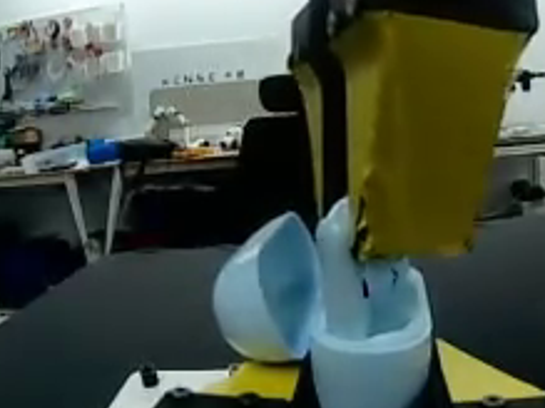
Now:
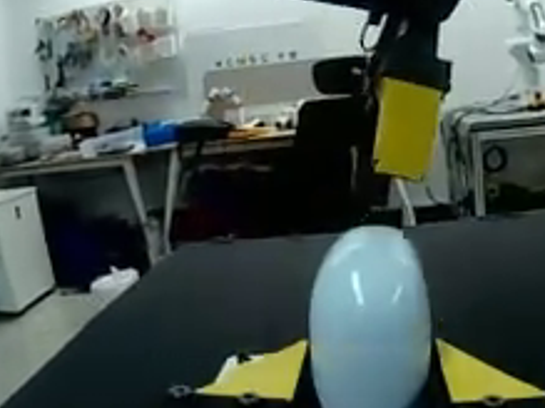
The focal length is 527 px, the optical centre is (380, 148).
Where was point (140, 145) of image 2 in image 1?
[83, 162]
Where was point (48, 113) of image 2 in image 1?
out of view
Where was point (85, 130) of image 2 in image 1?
[29, 146]
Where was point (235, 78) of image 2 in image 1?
[181, 97]
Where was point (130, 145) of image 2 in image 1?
[73, 161]
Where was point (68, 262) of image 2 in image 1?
[8, 282]
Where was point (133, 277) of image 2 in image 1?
hidden
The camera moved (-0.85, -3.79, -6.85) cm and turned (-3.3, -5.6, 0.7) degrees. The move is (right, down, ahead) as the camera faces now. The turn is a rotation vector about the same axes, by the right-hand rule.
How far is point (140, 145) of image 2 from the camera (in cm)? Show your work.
Match in image 1: (83, 162)
Lens distortion: too large to triangulate
Depth ≈ 274.1 cm
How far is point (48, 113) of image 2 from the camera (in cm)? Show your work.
Match in image 1: out of view, so can't triangulate
Depth ≈ 314.2 cm
